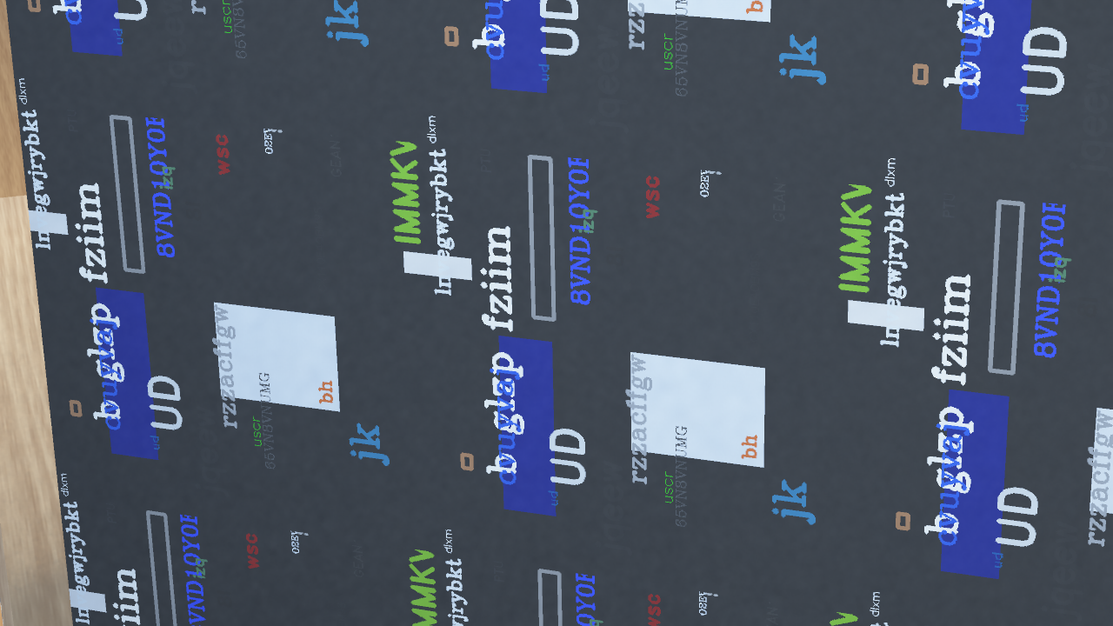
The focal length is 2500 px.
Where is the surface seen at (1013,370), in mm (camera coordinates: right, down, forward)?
(55, 7, 301)

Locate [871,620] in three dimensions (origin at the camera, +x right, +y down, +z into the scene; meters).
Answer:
(0.040, 0.039, 0.320)

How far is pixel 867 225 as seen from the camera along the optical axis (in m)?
0.30

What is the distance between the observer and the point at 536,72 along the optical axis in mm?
306

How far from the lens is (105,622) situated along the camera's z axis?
362 mm

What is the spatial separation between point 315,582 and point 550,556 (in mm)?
36

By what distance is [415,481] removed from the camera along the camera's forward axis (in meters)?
0.34

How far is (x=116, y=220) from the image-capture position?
33.5 cm

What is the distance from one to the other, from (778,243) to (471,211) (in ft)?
0.13

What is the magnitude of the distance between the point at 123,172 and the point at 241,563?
58mm

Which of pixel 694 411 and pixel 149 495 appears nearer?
pixel 694 411

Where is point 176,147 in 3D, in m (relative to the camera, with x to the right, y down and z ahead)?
(-0.050, -0.022, 0.327)

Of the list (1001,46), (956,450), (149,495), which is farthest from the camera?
(149,495)

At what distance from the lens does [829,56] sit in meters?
0.29

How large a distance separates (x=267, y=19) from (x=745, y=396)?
77 mm

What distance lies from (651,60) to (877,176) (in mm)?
31

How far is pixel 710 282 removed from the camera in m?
0.31

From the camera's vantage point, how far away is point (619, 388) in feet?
1.05

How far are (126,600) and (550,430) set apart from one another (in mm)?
74

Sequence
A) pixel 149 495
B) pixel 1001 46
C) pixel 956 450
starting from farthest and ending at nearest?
pixel 149 495, pixel 956 450, pixel 1001 46

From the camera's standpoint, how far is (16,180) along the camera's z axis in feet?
9.73

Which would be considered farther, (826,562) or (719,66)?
(826,562)
